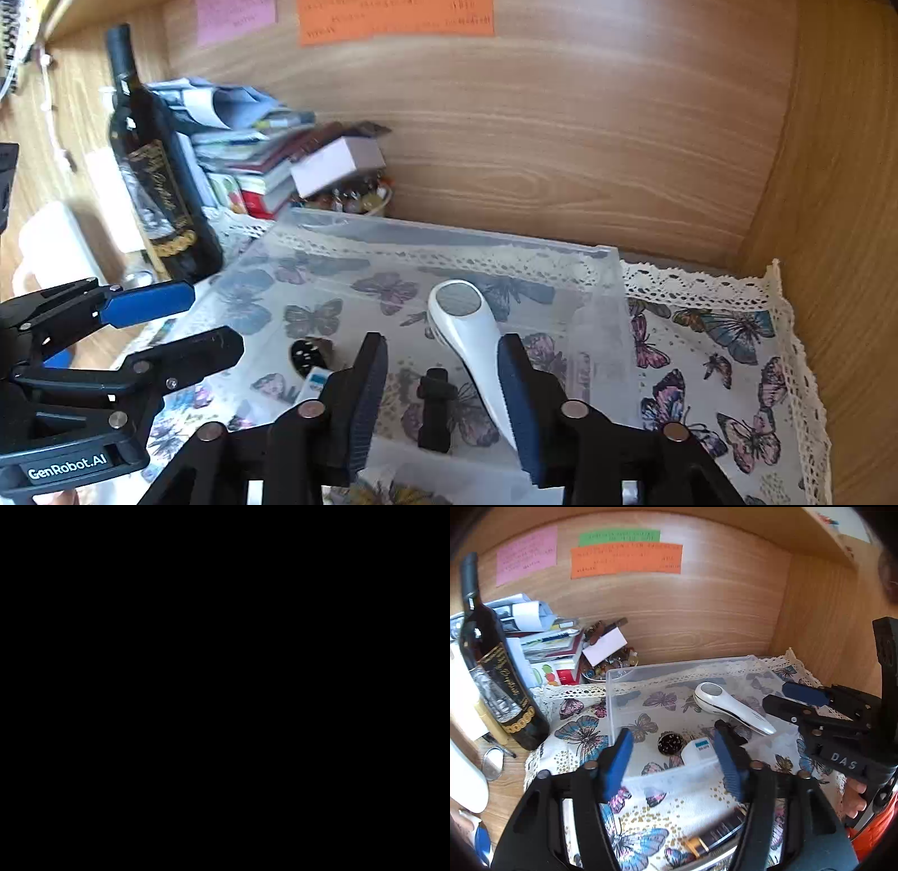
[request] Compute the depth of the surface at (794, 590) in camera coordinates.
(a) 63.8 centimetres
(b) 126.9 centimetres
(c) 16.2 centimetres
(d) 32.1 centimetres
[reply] (d) 32.1 centimetres
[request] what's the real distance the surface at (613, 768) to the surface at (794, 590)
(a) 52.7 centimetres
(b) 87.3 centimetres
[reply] (a) 52.7 centimetres
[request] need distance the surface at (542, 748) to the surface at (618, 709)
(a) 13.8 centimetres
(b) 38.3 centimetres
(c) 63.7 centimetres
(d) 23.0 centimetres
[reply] (a) 13.8 centimetres
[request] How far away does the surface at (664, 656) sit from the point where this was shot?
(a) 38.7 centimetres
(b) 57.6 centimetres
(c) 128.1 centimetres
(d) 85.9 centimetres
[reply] (a) 38.7 centimetres
